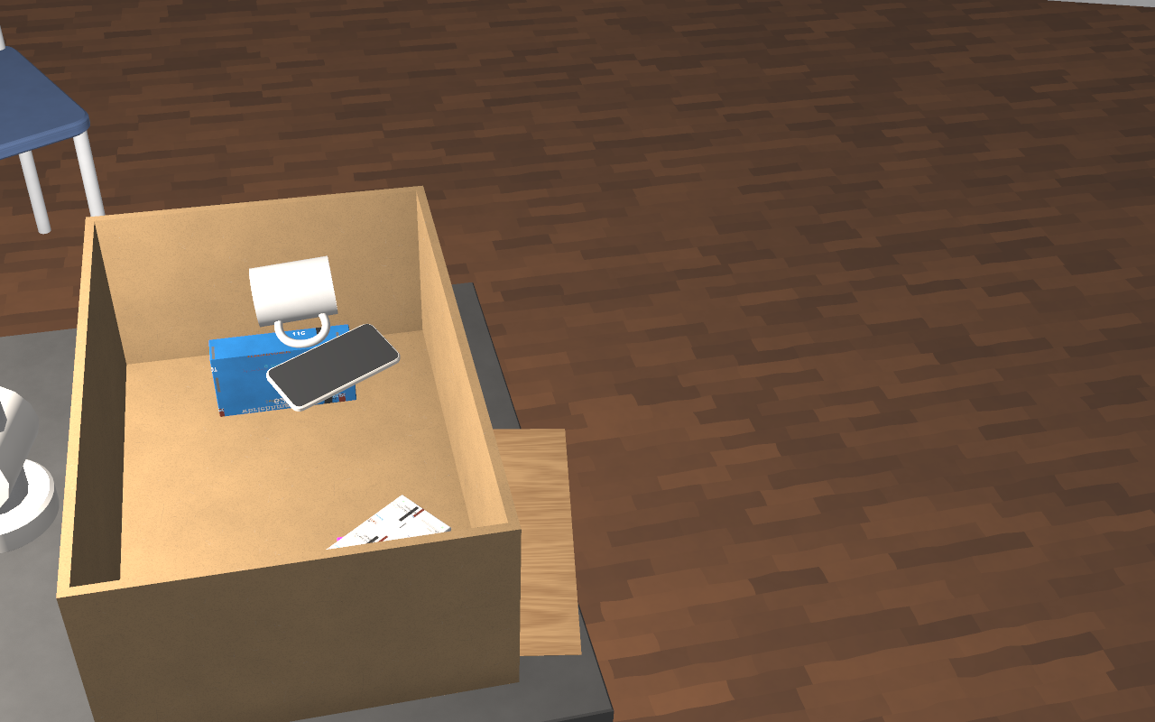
Q: the depth at the mug seen at <294, 296> (m)? Tell me briefly.
A: I'd say 1.58 metres.
Q: Estimate how far the phone seen at <332, 366> lies from the mug seen at <294, 296> in the physical scene. Answer in m. Tell me briefly.
A: Looks like 0.10 metres.
Q: would the mug seen at <294, 296> be more than 0.05 metres across
A: Yes.
